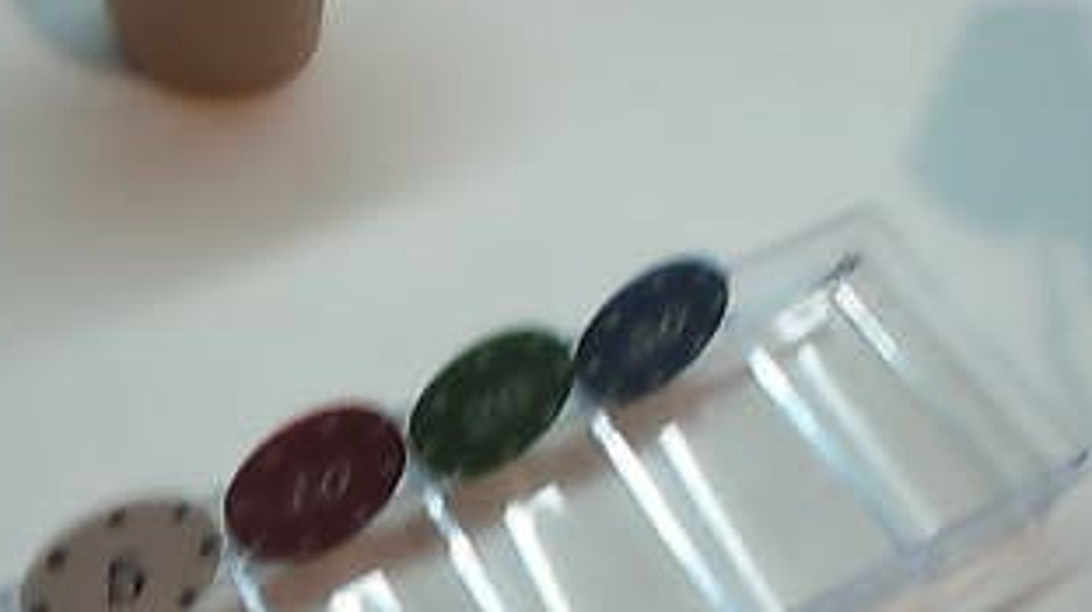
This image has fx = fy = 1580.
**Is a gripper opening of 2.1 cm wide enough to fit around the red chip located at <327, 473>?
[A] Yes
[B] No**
B

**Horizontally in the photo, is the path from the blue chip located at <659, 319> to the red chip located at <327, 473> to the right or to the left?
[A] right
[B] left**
B

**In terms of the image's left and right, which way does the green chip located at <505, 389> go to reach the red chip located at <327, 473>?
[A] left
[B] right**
A

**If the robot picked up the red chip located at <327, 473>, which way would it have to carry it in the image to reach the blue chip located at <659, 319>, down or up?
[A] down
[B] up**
B

